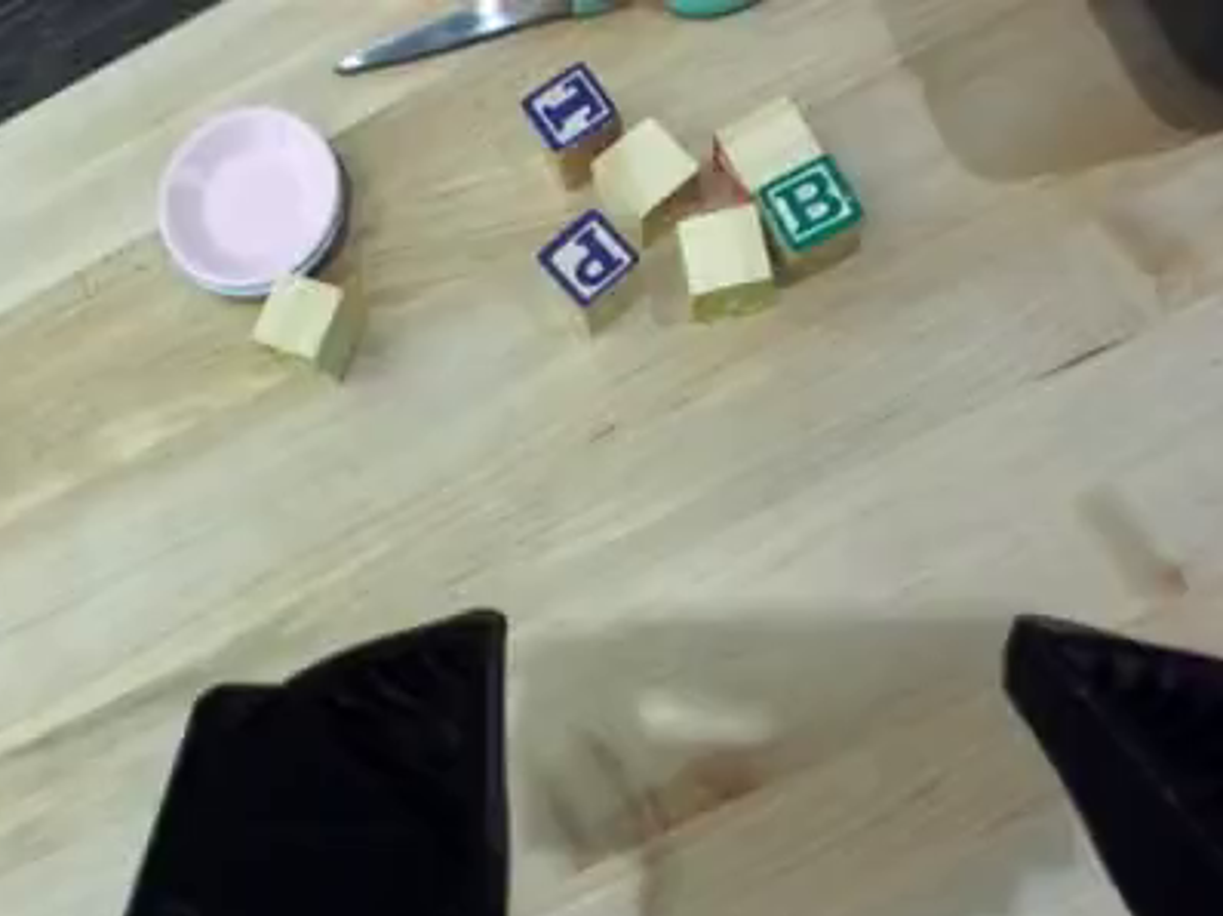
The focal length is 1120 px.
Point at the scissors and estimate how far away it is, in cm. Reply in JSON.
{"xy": [397, 47], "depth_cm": 48.2}
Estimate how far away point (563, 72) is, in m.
0.436
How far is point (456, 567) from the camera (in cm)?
44.2
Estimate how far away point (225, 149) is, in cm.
48.2
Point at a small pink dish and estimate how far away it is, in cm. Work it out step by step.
Location: (253, 198)
Opposite edges: (182, 268), (316, 133)
Size in the image = √((316 - 182)² + (268 - 133)²) = 190 px
Physical size ≈ 8.0 cm
Depth = focal length · physical size / size in the image = 1120 · 8.0 / 190 = 47.2 cm
